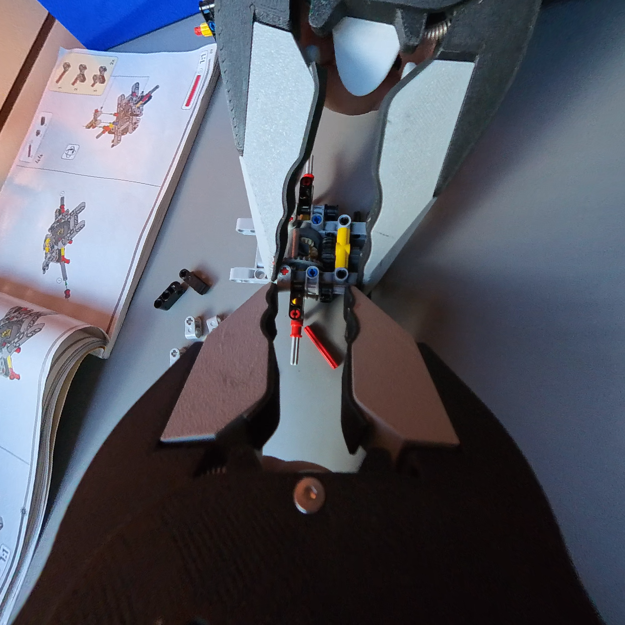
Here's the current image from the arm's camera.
> Tell me how far into the scene the surface at x=368, y=148 sits, measured from the camera.
Around 18.2 centimetres
> Estimate depth: the surface at x=450, y=34.
Around 8.1 centimetres
> What's the distance from my viewpoint to the surface at x=612, y=414?
Around 12.6 centimetres
